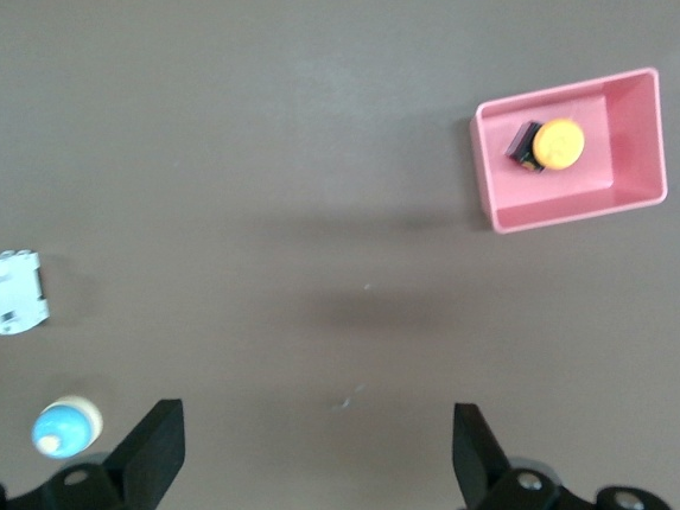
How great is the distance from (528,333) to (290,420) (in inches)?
10.86

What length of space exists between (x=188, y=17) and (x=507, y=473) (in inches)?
18.25

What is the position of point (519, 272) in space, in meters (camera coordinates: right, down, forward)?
(0.183, 0.018, 0.464)

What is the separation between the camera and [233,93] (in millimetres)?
444

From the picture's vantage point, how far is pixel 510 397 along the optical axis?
1.617 feet

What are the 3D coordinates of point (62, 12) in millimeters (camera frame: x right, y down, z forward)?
(-265, -232, 439)

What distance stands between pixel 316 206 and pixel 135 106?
7.98 inches

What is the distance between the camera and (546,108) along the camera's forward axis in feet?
1.396

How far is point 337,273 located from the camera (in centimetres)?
47.6

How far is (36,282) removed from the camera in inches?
19.31

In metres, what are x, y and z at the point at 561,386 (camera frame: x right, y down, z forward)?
(0.239, 0.141, 0.486)

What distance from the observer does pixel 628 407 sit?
48.6cm

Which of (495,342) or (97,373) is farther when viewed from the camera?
(97,373)

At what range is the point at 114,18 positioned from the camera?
43.7 centimetres

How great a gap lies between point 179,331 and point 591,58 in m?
0.494

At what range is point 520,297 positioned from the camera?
469mm

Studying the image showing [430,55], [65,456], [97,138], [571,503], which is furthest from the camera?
[65,456]

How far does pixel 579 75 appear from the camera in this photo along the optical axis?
0.420m

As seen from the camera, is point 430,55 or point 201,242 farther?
point 201,242

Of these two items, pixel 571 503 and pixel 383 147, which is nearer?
pixel 571 503

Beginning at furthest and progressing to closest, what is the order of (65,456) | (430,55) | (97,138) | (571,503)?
(65,456) > (97,138) > (430,55) > (571,503)

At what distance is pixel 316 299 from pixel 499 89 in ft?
0.901

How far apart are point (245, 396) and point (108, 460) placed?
1.354 ft
